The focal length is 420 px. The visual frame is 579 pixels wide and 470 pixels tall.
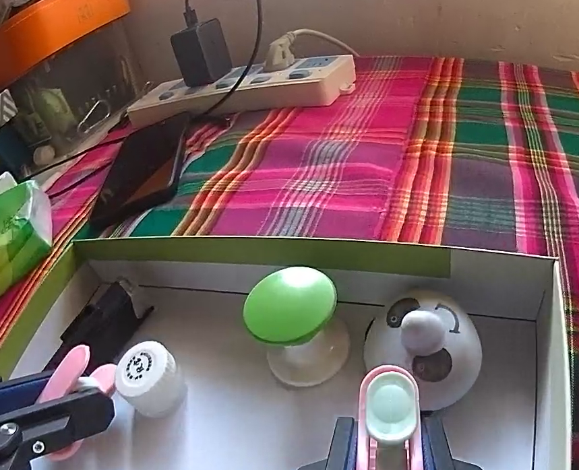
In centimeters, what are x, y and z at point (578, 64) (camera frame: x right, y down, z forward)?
(29.9, -21.4, 35.5)

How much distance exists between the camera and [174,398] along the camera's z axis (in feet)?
0.503

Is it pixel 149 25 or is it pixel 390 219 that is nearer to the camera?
pixel 390 219

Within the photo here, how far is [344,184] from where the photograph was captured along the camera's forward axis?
242 mm

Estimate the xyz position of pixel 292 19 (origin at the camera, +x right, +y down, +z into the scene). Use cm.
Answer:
(-1.1, -27.5, 47.9)

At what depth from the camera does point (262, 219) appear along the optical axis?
0.235m

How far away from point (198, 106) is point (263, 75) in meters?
0.072

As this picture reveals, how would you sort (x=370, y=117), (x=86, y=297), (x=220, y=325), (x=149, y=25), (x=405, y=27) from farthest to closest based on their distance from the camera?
(x=149, y=25) → (x=405, y=27) → (x=370, y=117) → (x=86, y=297) → (x=220, y=325)

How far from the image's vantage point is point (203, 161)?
1.055 feet

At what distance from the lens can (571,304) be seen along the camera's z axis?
141mm

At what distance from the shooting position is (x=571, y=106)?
0.279 m

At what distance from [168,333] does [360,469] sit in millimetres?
122

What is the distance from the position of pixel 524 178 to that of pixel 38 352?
0.945ft

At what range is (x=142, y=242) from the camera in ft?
0.641

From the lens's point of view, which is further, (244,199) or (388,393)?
(244,199)

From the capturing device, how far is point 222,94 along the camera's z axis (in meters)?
0.386

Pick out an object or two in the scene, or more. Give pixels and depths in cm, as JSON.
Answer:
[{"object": "pale green insert", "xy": [389, 414], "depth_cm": 10.2}, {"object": "white dome toy", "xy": [428, 340], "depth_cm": 12.0}]

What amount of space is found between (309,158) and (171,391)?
17.5cm
